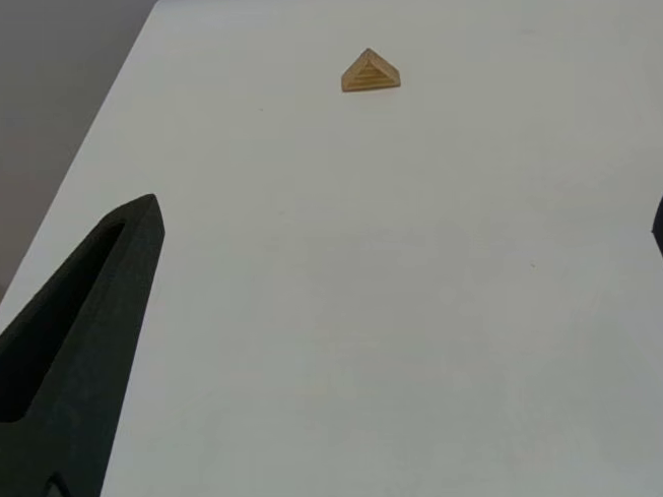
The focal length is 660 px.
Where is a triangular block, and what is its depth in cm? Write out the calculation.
Position in the image: (370, 71)
Edge pixels: (345, 71), (395, 67)
Apparent span = sqrt((395 - 345)^2 + (71 - 67)^2) = 50 px
True span: about 4.0 cm
Distance = focal length * true span / apparent span = 660 * 4.0 / 50 = 52.8 cm
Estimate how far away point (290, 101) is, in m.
0.529
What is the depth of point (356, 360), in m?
0.345
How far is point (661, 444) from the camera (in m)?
0.298
